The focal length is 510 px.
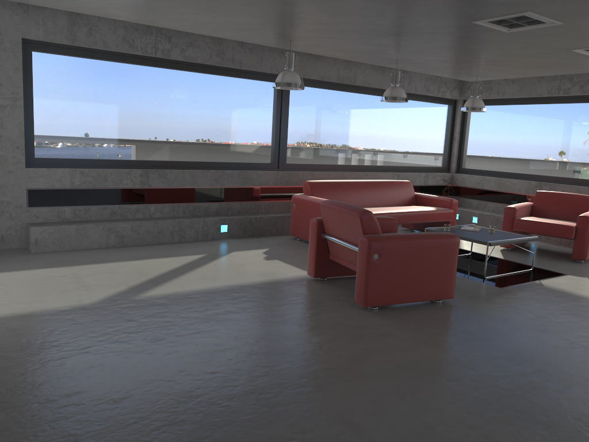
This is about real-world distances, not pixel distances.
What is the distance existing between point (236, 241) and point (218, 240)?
257 millimetres

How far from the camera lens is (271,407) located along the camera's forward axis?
2824mm

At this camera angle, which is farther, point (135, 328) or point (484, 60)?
point (484, 60)

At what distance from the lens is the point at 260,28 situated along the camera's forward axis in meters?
5.53

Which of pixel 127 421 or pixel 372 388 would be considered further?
pixel 372 388

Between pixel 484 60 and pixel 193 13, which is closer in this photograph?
pixel 193 13

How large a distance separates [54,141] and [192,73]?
2085mm

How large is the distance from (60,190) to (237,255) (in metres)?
2.34

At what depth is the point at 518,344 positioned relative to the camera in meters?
3.95

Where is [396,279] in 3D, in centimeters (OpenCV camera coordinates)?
(91, 53, 458)

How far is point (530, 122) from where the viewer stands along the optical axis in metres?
9.35

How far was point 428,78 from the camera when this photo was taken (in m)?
9.74

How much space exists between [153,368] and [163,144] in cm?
452

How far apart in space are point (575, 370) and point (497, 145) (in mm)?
7133

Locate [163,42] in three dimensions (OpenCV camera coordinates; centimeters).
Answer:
(-175, -237, 678)

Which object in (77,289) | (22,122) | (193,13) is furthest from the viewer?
(22,122)

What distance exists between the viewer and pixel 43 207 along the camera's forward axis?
20.6 feet

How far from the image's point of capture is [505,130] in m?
9.76

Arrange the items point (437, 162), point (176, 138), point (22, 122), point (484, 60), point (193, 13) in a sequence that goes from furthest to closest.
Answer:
point (437, 162)
point (176, 138)
point (484, 60)
point (22, 122)
point (193, 13)

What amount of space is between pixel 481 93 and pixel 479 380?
790cm

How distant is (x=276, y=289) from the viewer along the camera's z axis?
5061mm

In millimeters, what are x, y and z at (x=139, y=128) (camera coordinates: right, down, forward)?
(-2106, -1262, 6930)

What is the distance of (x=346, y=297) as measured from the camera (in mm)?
4904
